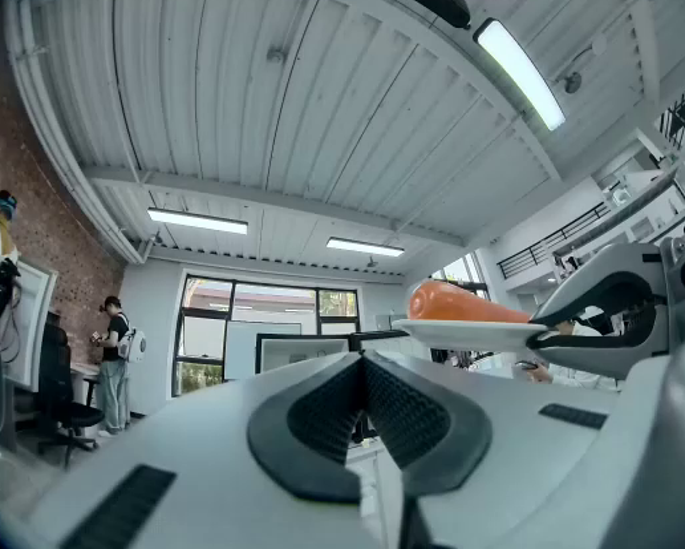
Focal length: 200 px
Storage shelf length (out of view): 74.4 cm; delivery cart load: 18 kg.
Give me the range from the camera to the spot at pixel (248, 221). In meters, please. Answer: 2.60 m.
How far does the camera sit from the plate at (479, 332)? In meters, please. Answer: 0.10 m.
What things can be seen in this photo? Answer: There are robot grippers, a plate with an orange item on it, a person with a backpack, an office chair, windows, a brick wall and ceiling lights.
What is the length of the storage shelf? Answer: 74.4 cm
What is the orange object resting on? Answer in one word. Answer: Plate
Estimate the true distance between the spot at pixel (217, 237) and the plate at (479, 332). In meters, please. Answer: 3.53 m.
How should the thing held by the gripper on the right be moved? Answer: Keep it level and move it slowly so nothing rolls off.
